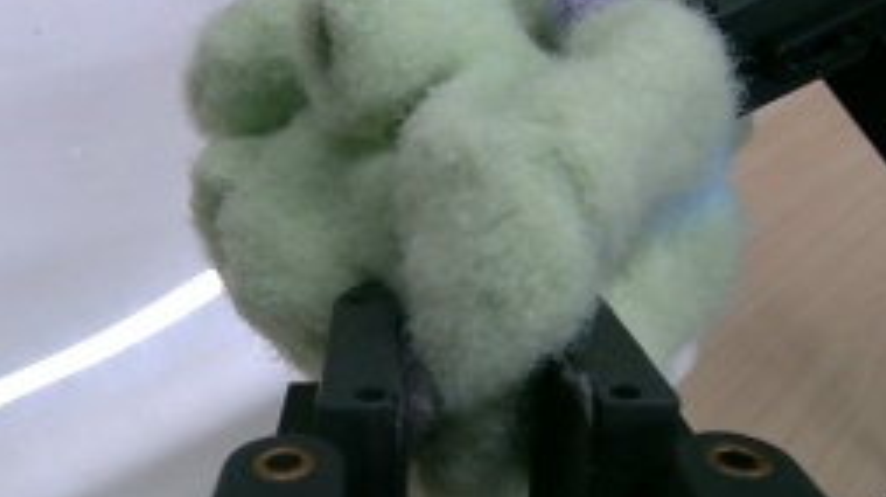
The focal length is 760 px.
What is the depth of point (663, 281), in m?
0.100
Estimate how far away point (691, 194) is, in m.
0.103
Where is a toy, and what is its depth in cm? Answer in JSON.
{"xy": [485, 183], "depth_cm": 7.9}
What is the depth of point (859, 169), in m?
0.503
